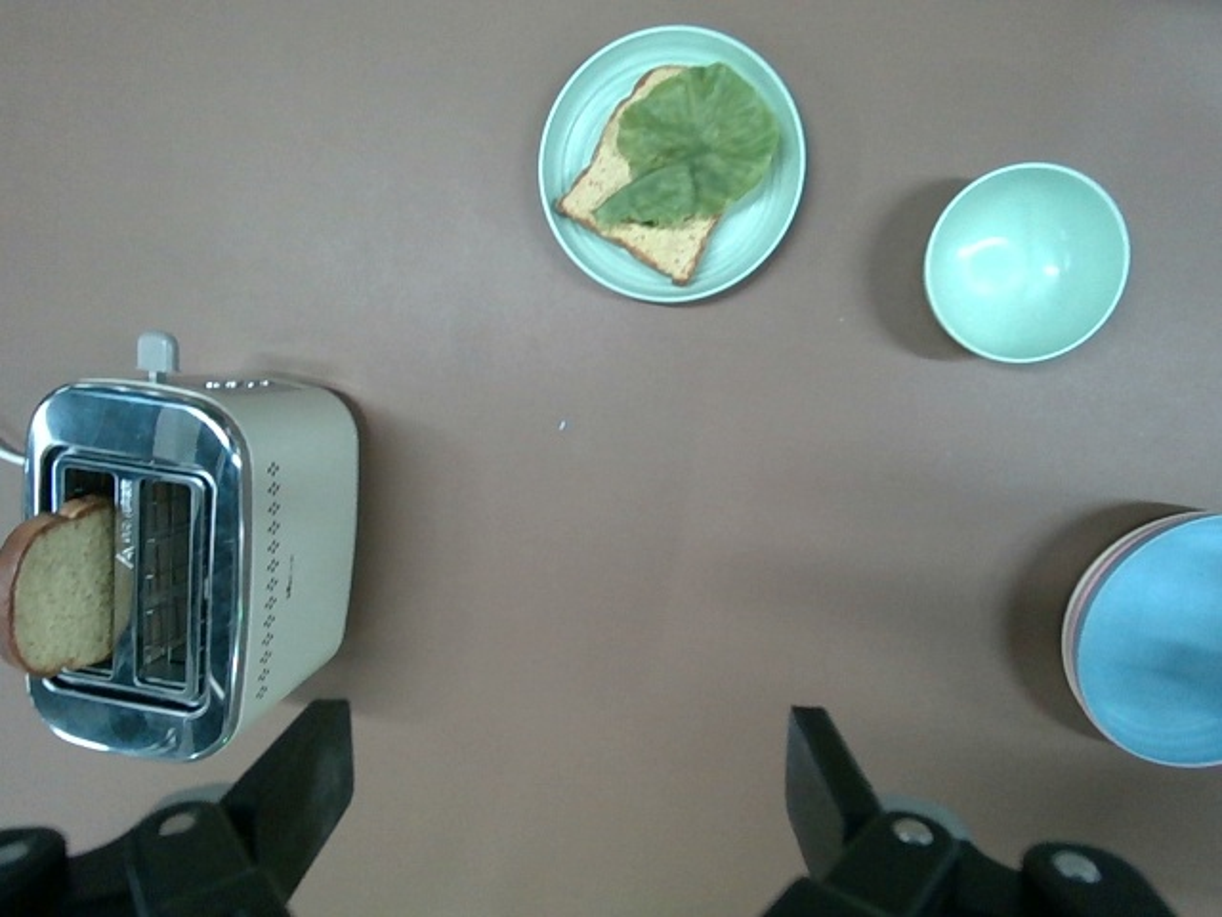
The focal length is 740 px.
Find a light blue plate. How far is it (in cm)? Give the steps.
Location: (1169, 640)
Edge pixels: (1140, 528), (1140, 757)
Span in the image = 757 - 528 = 229 px
Real span ≈ 17.6 cm
Distance = focal length × real span / span in the image = 740 × 17.6 / 229 = 56.9 cm
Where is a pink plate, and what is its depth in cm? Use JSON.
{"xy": [1072, 640], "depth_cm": 54.8}
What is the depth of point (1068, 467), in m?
0.573
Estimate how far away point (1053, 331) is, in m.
0.534
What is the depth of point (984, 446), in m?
0.577
